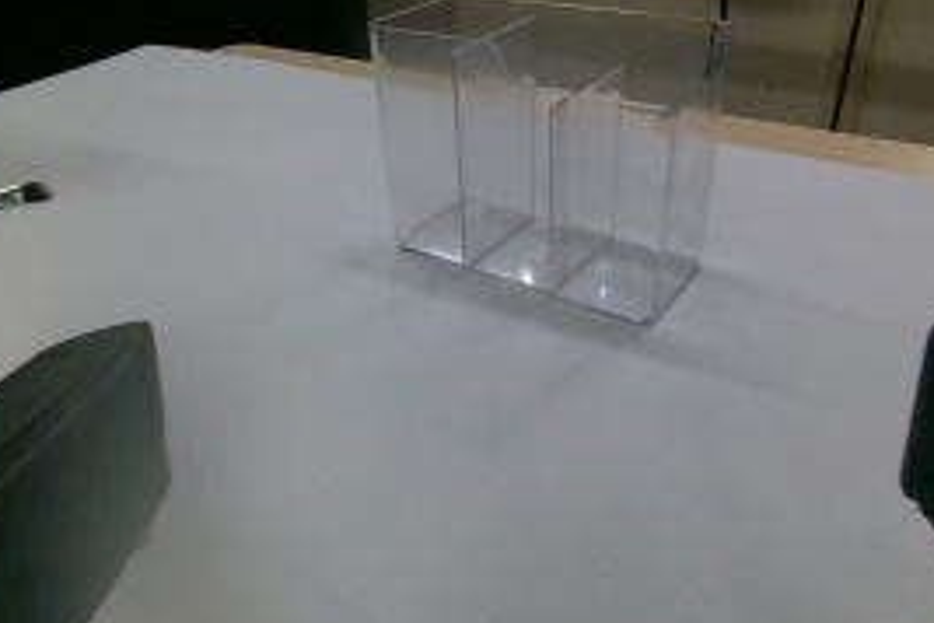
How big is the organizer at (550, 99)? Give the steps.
Actual span ~ 13.0 cm
Opposite edges: (388, 139), (711, 175)
Span in pixels = sqrt((711 - 388)**2 + (175 - 139)**2) = 325 px
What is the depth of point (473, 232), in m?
0.32
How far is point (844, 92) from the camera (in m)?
1.40
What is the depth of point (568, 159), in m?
0.27
